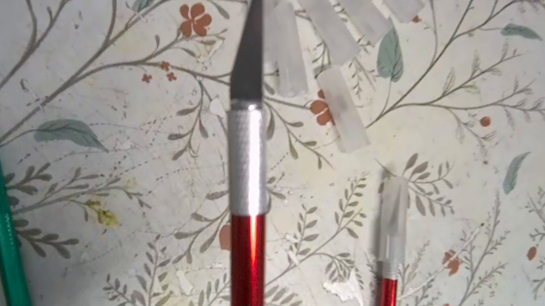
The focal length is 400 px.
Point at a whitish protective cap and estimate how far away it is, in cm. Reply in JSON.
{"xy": [336, 94], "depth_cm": 19.4}
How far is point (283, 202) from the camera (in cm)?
18.9
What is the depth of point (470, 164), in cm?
22.6
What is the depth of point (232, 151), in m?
0.08
